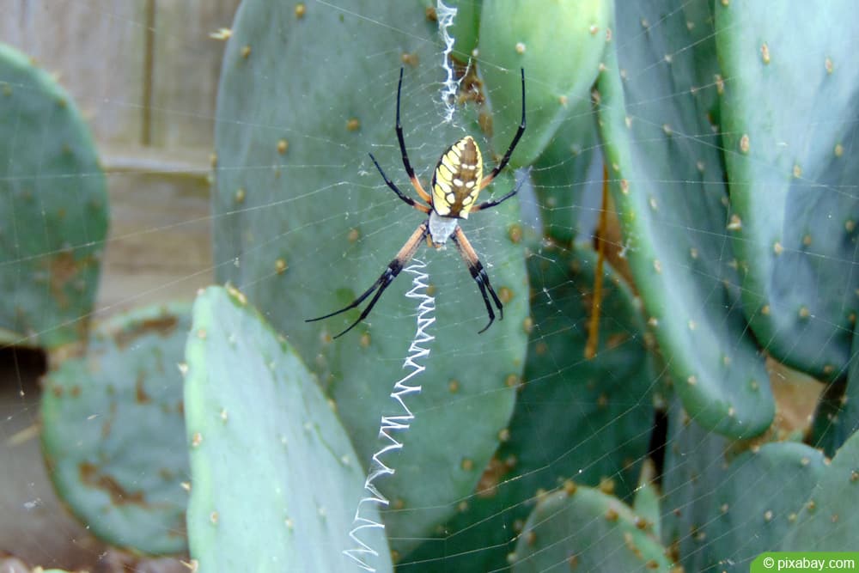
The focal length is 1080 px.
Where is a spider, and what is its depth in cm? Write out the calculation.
Location: (442, 212)
Edge pixels: (339, 336), (520, 70)
Apparent span = sqrt((520 - 339)^2 + (336 - 70)^2) = 322 px
Physical span: about 7.2 cm
Depth = focal length * physical span / apparent span = 1080 * 7.2 / 322 = 24.1 cm
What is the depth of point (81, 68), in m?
0.346
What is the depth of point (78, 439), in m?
0.267
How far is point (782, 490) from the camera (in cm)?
21.5
